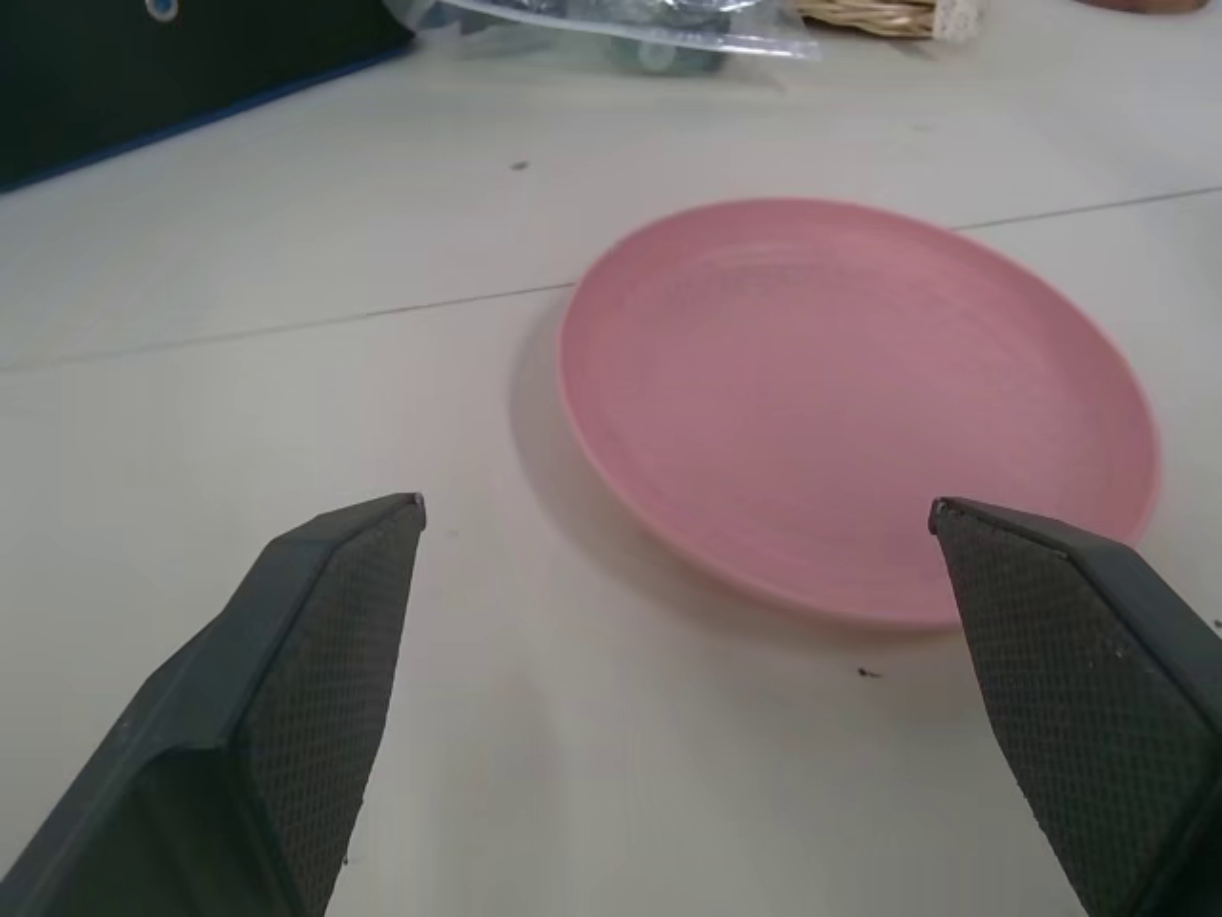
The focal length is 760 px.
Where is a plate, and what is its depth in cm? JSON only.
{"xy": [860, 400], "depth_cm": 27.7}
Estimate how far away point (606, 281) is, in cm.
29.2
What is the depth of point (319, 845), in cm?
6.9
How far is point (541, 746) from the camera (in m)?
0.19
